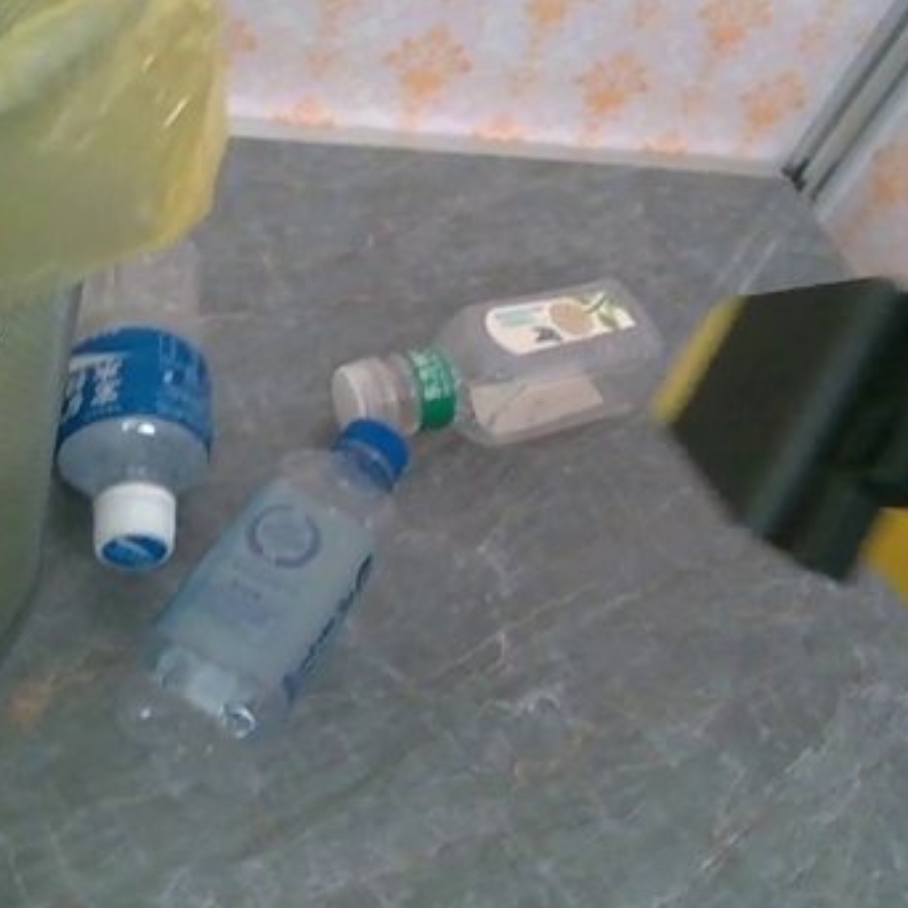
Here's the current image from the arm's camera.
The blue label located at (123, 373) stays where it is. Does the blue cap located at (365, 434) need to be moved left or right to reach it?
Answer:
left
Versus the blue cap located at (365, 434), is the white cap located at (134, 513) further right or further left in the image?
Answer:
left
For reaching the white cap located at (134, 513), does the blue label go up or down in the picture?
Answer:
down
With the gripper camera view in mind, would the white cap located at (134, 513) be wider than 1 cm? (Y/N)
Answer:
Y
